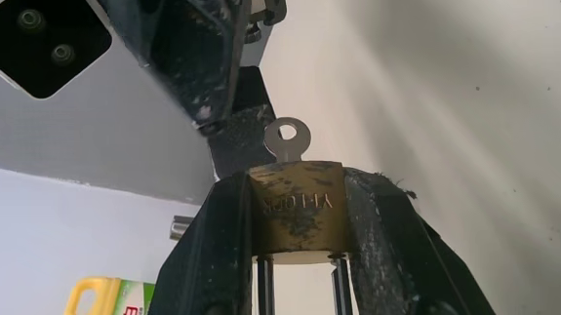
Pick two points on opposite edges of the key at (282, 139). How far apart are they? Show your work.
Physical size ≈ 1.3 cm
Edges: (264, 139), (310, 139)
Apparent size = 310 - 264 = 46 px
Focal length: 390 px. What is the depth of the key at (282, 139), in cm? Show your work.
Distance = focal length * physical size / apparent size = 390 * 1.3 / 46 = 11.0 cm
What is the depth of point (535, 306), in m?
0.113
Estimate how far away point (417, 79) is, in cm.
19.7
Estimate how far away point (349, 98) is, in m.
0.268
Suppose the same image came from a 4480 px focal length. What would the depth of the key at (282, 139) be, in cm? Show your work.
Distance = focal length * physical size / apparent size = 4480 * 1.3 / 46 = 126.6 cm
